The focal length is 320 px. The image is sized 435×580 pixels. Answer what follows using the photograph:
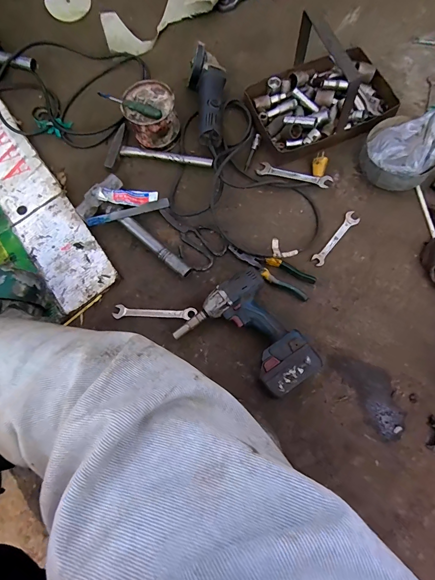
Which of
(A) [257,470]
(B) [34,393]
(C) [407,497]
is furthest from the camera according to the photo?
(C) [407,497]

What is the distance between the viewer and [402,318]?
0.625 m

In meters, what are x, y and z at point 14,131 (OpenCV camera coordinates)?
(-0.470, -0.368, 0.736)

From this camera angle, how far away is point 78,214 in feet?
2.281

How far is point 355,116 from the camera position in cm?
70.4

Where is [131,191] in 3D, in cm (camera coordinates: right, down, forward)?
(-19.4, -22.2, 71.2)

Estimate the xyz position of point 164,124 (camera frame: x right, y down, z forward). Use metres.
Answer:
(-0.113, -0.355, 0.679)

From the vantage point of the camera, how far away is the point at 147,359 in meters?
0.189

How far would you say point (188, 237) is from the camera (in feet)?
2.294

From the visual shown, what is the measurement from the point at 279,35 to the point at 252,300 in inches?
27.95

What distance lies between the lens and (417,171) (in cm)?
62.8

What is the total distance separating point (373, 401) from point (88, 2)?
114.8 centimetres

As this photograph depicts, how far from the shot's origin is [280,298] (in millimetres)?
647

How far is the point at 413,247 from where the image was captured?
2.131 feet

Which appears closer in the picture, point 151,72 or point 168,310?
point 168,310

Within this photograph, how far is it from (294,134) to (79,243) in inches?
21.11

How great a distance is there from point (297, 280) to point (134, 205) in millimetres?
394

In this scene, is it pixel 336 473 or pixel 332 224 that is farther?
pixel 332 224

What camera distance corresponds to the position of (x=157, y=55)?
2.542 ft

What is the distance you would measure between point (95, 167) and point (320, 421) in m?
0.724

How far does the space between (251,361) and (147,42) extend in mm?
821

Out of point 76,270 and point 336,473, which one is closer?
point 336,473

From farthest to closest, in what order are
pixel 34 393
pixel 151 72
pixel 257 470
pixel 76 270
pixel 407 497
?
pixel 151 72
pixel 76 270
pixel 407 497
pixel 34 393
pixel 257 470
